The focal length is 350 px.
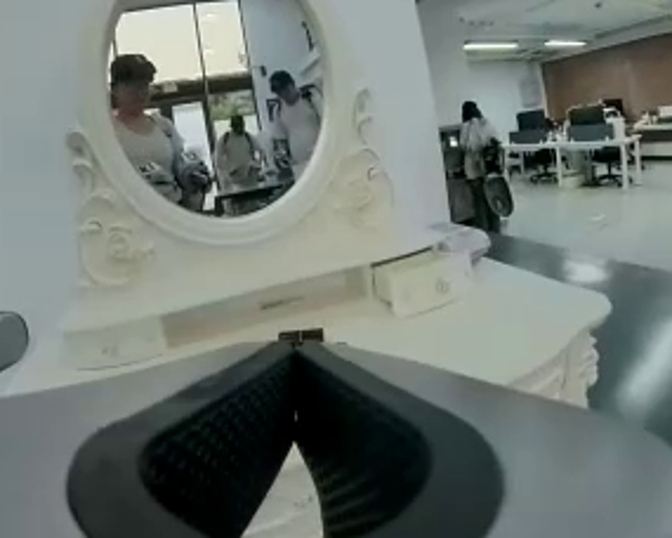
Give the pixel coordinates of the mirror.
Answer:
[220,116]

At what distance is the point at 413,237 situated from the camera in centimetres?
75.8

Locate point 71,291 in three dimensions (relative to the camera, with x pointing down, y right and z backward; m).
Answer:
(0.070, -0.510, -0.609)

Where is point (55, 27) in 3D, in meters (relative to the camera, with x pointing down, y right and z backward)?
(-0.428, -0.539, -0.450)

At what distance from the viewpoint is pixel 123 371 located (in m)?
0.553

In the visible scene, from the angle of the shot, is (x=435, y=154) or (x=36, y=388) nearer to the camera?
(x=36, y=388)

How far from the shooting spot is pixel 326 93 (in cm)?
68.8

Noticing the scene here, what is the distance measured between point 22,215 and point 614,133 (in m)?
5.772

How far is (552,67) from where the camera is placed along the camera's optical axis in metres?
4.453

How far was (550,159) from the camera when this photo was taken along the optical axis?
493.1 cm

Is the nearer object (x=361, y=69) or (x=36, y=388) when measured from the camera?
(x=36, y=388)

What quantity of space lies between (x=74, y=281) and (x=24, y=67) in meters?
0.434

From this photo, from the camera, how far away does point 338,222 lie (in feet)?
2.527

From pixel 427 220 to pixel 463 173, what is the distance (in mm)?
2964

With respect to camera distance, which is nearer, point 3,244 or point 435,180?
point 3,244

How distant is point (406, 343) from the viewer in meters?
0.555

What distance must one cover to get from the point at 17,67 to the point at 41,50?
5.8cm

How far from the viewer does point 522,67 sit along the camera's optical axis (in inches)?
171.17
